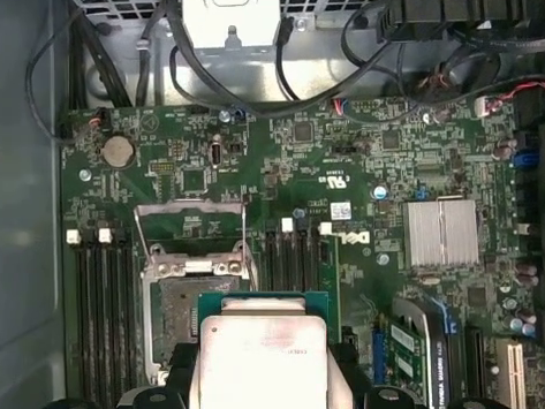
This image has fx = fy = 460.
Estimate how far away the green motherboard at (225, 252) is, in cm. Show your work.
True size ≈ 30.1 cm
Edge pixels: (63, 252), (519, 254)
Apparent size = √((519 - 63)² + (254 - 252)²) = 456 px
Depth = focal length × true size / apparent size = 460 × 30.1 / 456 = 30.4 cm
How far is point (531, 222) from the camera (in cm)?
29.3
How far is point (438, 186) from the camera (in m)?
0.302
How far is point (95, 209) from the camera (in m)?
0.303
